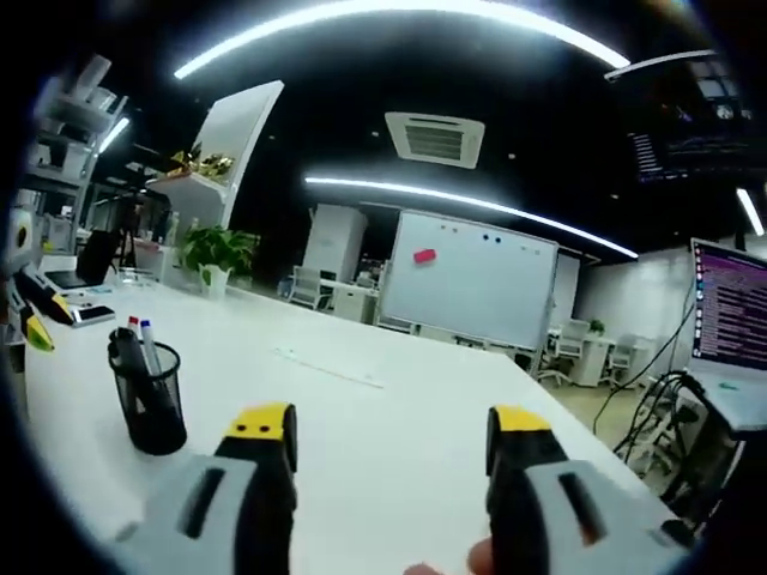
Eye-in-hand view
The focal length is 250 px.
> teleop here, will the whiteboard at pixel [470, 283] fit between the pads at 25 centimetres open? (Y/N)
N.
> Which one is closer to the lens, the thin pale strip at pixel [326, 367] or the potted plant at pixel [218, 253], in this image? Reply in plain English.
Measured from the camera, the closer of the thin pale strip at pixel [326, 367] and the potted plant at pixel [218, 253] is the thin pale strip.
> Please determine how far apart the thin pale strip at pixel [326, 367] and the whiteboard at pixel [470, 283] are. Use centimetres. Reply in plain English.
distance from the thin pale strip at pixel [326, 367] to the whiteboard at pixel [470, 283] is roughly 93.5 centimetres
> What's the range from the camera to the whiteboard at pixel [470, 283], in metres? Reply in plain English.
In this image, the depth of the whiteboard at pixel [470, 283] is roughly 1.264 metres.
